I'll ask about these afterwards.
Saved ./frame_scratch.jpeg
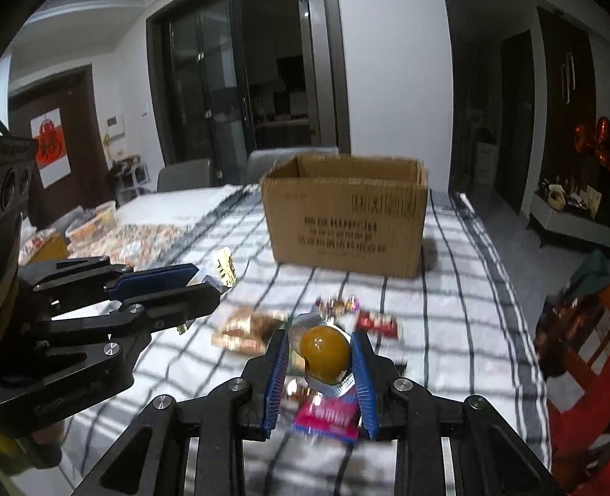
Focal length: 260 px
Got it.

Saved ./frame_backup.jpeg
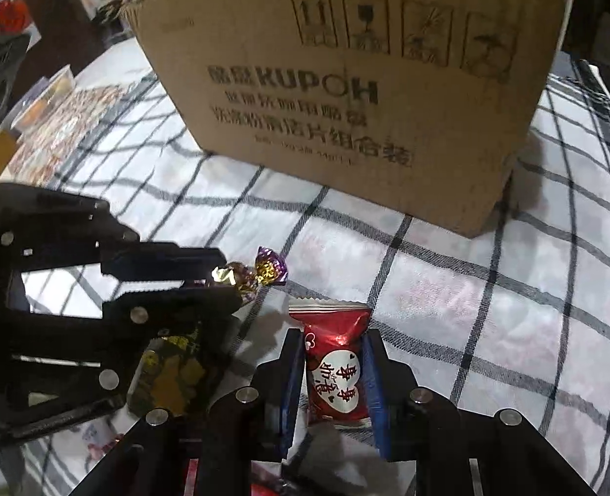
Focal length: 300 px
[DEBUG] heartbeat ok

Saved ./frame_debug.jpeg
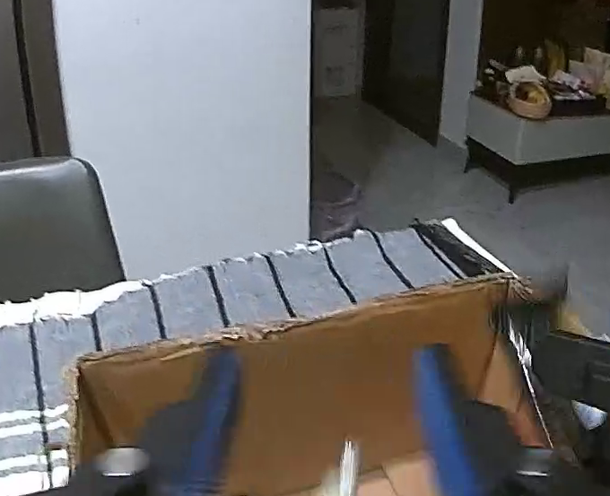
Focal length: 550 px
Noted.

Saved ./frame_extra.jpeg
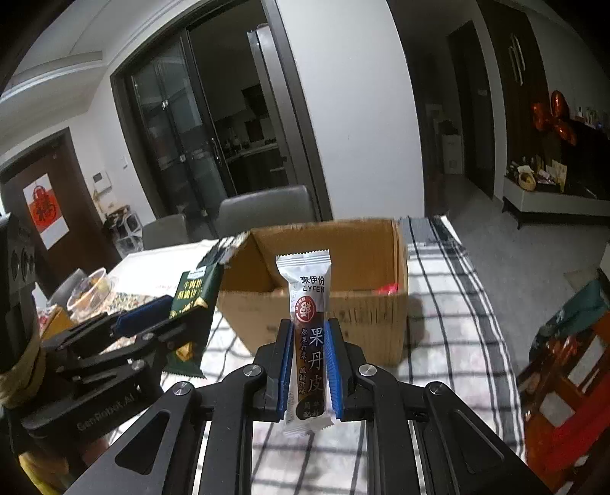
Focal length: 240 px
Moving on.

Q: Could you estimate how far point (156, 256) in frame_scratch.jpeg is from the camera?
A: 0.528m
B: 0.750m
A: A
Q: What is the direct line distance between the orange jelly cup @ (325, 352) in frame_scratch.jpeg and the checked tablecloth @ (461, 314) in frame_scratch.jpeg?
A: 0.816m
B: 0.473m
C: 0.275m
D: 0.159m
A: C
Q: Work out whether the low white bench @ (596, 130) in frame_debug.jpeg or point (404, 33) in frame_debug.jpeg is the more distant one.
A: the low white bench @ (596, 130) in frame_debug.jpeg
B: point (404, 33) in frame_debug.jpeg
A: B
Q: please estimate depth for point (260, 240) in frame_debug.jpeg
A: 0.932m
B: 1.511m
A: B
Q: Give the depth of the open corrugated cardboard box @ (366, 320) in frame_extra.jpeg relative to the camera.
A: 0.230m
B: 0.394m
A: A
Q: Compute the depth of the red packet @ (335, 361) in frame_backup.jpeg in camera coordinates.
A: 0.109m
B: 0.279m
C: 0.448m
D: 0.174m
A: A
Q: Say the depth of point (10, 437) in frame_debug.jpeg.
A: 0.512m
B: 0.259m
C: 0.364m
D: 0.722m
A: C
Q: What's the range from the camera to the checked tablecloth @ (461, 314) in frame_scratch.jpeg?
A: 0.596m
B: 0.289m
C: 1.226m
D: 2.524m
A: B
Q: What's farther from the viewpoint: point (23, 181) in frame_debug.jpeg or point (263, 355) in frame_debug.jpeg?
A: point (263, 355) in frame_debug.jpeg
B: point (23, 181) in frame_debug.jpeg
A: B
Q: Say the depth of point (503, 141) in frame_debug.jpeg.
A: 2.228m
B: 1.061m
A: A
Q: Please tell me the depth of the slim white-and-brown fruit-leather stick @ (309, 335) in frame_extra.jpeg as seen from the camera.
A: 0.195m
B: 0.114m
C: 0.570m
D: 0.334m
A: B
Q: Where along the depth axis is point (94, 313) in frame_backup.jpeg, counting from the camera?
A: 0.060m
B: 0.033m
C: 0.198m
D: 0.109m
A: C
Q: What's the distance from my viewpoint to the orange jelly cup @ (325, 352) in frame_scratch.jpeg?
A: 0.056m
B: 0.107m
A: B
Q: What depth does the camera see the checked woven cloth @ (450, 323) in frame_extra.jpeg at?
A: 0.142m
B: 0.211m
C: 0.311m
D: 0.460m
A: C
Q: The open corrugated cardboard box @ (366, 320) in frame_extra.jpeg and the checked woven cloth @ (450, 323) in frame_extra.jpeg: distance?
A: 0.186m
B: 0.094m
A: A
